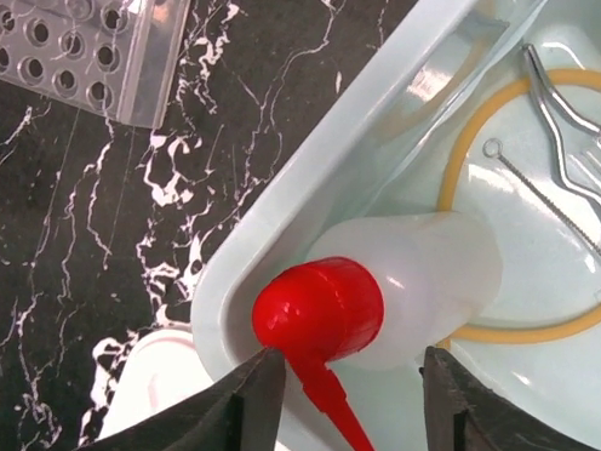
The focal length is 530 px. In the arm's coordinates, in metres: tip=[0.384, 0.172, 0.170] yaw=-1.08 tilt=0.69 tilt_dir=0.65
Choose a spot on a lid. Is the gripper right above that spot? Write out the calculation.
Lid: pixel (318, 309)
Going straight down, the gripper lands at: (360, 339)
Offset right in the picture ≈ -0.011 m
Offset up in the picture ≈ 0.011 m
Picture right, in the arm's axes = (cos(yaw), sin(yaw)) = (cos(-1.08), sin(-1.08)) = (0.471, -0.882)
Picture up, in the arm's axes = (-sin(yaw), cos(yaw)) = (0.882, 0.471)
Move = offset right × picture right + offset up × picture up = -0.011 × (0.471, -0.882) + 0.011 × (0.882, 0.471) = (0.005, 0.015) m
Target = tip + move = (0.384, 0.172) + (0.005, 0.015) = (0.389, 0.187) m
Distance to move = √(0.005² + 0.015²) = 0.016 m
Lined up (within 0.02 m)? 0.016 < 0.02, so yes
